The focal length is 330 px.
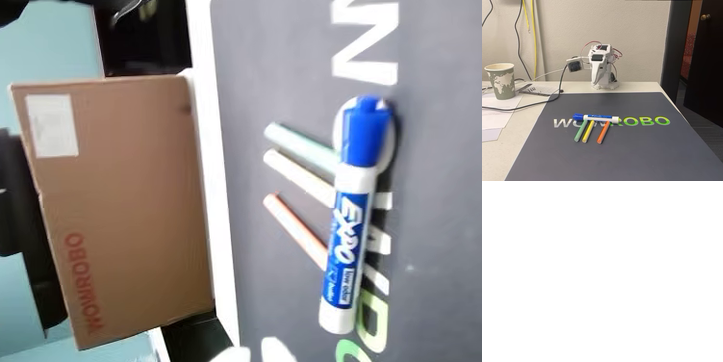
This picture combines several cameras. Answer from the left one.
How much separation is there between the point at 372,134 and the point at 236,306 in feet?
0.937

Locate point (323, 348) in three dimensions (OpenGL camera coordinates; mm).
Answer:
(54, -109, -213)

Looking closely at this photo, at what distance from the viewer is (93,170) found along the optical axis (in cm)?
42.5

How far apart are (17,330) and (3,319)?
0.158 m

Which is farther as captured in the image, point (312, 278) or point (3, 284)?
point (3, 284)

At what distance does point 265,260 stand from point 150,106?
0.266 meters

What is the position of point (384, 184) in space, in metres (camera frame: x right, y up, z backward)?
(0.063, -0.002, -0.147)

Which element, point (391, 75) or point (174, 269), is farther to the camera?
point (174, 269)

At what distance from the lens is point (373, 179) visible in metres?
0.144

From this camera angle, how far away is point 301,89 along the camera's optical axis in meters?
0.196

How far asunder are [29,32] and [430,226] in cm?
241.1

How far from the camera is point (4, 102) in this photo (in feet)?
6.698

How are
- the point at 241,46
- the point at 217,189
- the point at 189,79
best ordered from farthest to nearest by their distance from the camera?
the point at 189,79, the point at 217,189, the point at 241,46

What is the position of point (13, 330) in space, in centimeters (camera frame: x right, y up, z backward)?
(-179.5, -117.8, -258.1)

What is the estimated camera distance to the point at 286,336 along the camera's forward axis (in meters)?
0.264

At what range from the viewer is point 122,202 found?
0.448m

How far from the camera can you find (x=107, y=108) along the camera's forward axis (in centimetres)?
41.7

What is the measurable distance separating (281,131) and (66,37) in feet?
7.435

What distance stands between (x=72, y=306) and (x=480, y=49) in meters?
0.511

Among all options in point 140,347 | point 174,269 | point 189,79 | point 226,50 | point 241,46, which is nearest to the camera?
point 241,46

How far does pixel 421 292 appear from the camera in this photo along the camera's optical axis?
5.36 inches

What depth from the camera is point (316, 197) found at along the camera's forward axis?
0.197m

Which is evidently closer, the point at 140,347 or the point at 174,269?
the point at 174,269
